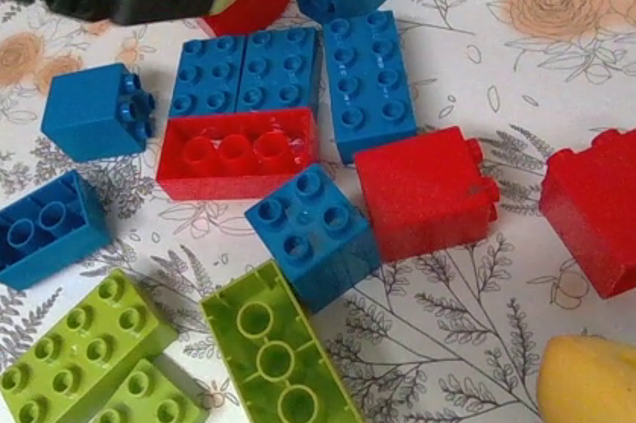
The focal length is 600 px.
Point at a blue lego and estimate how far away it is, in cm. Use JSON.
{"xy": [53, 228], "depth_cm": 25.2}
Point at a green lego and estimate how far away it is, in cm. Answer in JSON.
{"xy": [56, 387], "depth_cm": 21.4}
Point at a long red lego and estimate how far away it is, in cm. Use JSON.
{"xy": [630, 217], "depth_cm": 17.5}
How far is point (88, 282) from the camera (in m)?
0.258
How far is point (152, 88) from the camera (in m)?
0.306
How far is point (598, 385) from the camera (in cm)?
7.9
